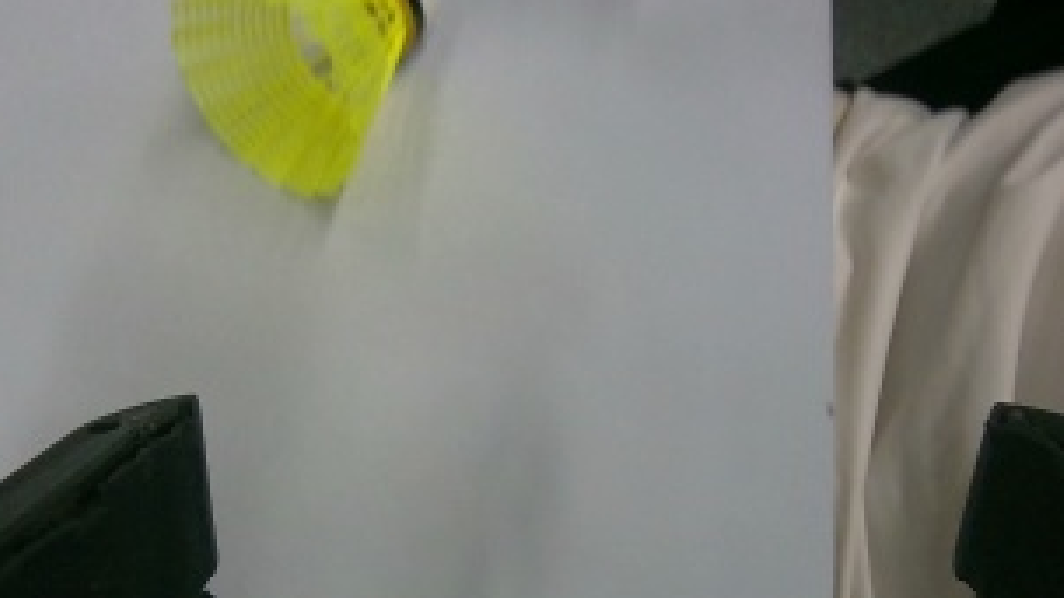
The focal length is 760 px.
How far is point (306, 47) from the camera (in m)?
0.22
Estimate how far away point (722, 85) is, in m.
0.27
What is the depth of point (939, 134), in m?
0.30
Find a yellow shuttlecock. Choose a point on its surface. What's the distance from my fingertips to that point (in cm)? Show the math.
Where the fingertips would meet: at (579, 449), depth ~ 11.4 cm
Yellow shuttlecock: at (288, 43), depth ~ 22.2 cm
Ahead = object depth - fingertip depth = 22.2 - 11.4 = 10.8 cm
Right of the fingertips ~ -7.6 cm
Down from the fingertips ~ -11.2 cm
Total distance = sqrt(ahead**2 + right**2 + down**2) = sqrt(10.8**2 + (-7.6)**2 + (-11.2)**2) = 17.3 cm
